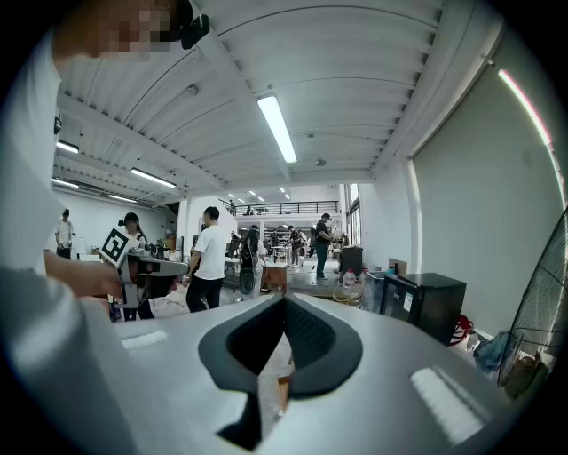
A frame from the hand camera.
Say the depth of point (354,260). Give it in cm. That's 290.9 cm.
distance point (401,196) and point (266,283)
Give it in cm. 308.2 cm
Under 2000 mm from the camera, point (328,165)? No.
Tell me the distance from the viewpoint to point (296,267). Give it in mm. Approximately 4670 mm.
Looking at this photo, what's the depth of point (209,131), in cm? 159.8 cm or so.
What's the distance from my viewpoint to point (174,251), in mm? Approximately 3652 mm.
